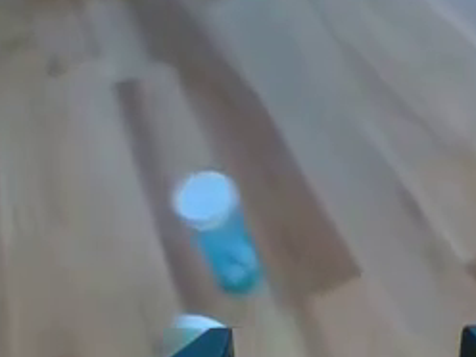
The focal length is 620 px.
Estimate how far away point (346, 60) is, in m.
0.401
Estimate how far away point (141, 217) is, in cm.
35.2
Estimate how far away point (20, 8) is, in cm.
52.3
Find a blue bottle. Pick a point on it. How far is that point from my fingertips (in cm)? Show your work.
Where the fingertips would meet: pixel (359, 349), depth ≈ 10.9 cm
Blue bottle: pixel (219, 235), depth ≈ 27.0 cm
Forward = object depth − fingertip depth = 27.0 − 10.9 = 16.1 cm
Right of the fingertips ≈ -4.5 cm
Down from the fingertips ≈ -2.2 cm
Total distance = √(forward² + right² + down²) = √(16.1² + (-4.5)² + (-2.2)²) = 16.9 cm
